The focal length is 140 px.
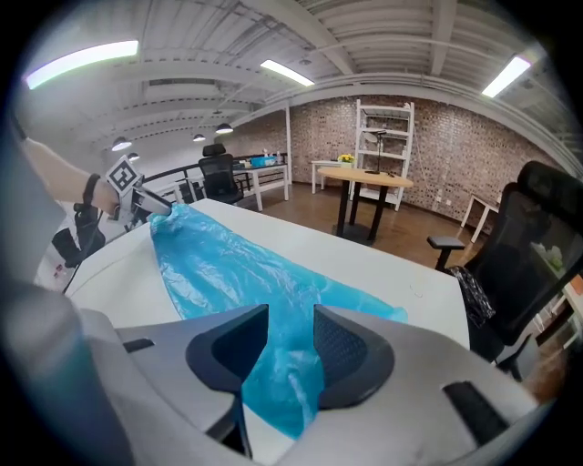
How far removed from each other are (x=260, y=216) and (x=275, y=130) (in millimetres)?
4755

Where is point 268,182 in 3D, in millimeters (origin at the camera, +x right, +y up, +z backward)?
(-753, 1611, -3960)

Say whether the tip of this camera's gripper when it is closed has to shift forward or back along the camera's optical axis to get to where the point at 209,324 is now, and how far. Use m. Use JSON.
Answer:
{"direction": "back", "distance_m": 0.039}

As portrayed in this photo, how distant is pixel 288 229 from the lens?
283 millimetres

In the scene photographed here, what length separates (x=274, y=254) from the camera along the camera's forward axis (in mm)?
211

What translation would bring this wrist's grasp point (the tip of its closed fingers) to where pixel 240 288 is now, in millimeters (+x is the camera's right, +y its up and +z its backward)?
(-61, -14, -56)

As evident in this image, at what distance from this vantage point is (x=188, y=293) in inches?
5.87

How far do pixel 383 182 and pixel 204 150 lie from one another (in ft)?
7.390

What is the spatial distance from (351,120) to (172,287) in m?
3.940

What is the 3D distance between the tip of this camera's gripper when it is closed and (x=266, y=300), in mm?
52

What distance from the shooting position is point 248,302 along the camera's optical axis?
14.5cm

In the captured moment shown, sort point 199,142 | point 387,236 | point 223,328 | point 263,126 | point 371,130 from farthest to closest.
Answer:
point 199,142
point 263,126
point 371,130
point 387,236
point 223,328

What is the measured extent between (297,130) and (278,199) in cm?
235.9

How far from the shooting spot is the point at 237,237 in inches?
10.09

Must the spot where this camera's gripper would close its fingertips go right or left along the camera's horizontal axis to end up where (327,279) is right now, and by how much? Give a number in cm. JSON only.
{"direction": "right", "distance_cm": 5.0}

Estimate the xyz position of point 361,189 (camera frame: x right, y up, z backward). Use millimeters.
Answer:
(1606, 1087, -2964)

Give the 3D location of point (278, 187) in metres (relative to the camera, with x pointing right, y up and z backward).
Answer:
(-0.442, 1.445, -3.928)

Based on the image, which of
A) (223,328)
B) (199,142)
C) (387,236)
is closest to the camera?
(223,328)

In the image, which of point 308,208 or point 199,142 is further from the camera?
point 199,142

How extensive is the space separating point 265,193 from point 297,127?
218.2cm

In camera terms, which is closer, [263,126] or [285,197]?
[285,197]

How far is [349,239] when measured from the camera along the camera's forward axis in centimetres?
154.4

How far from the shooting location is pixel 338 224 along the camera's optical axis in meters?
1.538

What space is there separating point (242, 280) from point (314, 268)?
0.101 metres

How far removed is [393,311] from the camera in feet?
0.388

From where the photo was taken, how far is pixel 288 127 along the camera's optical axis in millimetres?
3355

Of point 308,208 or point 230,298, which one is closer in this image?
point 230,298
